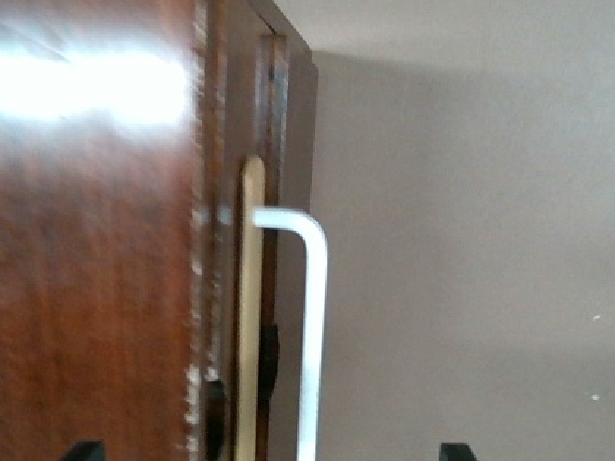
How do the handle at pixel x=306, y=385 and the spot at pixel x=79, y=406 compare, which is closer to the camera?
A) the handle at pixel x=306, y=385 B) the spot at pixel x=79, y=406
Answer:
B
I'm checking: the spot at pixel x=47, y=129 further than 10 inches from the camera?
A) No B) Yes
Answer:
A
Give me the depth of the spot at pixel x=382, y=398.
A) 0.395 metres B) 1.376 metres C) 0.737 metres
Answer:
A
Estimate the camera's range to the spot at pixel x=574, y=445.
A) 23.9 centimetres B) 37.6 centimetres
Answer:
B
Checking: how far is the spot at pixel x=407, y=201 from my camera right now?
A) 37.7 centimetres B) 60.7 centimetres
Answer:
A
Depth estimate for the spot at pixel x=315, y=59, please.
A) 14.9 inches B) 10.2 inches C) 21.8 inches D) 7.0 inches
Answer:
A
